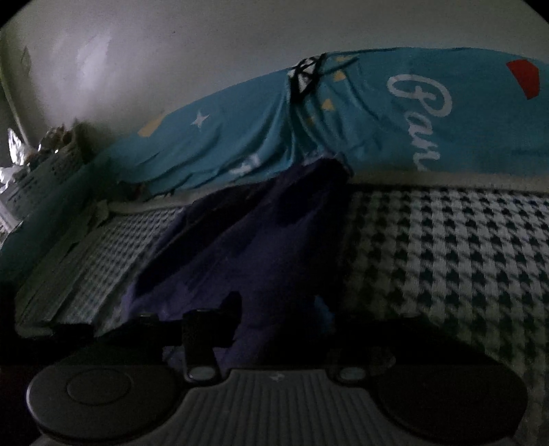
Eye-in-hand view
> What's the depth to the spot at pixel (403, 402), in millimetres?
around 43mm
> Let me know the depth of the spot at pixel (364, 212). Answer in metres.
around 0.271m
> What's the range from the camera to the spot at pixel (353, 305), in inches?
around 7.7in
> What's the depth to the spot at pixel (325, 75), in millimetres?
around 285mm
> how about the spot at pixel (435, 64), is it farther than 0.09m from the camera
yes
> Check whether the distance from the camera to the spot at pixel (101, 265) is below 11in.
no
